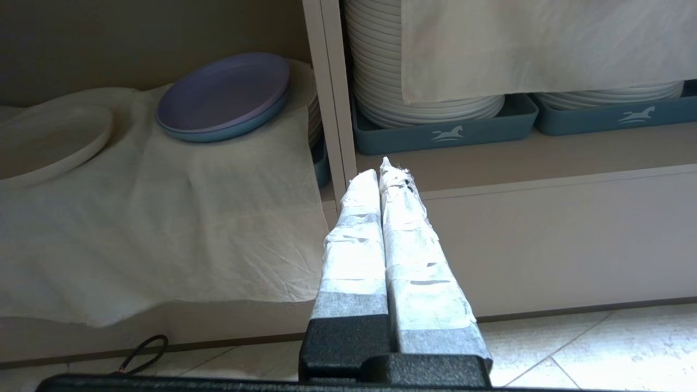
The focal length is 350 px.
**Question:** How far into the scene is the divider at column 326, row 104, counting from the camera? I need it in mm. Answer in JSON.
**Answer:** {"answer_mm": 357}

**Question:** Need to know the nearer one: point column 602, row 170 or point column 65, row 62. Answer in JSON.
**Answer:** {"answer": "point column 602, row 170"}

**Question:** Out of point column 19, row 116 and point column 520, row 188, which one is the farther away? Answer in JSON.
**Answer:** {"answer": "point column 19, row 116"}

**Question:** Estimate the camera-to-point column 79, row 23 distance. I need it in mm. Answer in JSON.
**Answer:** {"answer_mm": 591}

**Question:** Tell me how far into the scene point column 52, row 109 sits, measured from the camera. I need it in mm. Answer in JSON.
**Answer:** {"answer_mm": 570}

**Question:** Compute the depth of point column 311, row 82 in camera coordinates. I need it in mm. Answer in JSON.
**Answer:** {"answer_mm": 505}

